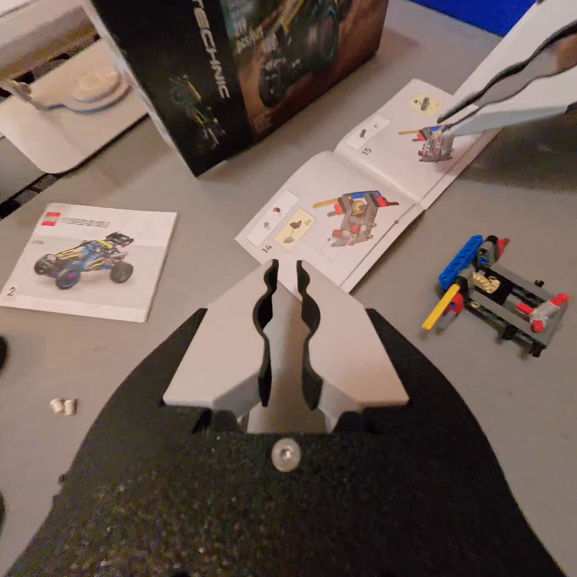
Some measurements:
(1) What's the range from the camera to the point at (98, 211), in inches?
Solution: 9.1 in
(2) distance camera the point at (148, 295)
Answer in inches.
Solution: 7.9 in
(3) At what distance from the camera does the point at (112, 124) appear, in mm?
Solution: 269 mm
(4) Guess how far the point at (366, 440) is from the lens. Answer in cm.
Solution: 5.2 cm
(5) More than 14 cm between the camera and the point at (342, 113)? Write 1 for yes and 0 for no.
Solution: 1
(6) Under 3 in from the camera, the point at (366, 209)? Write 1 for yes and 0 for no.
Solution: 0
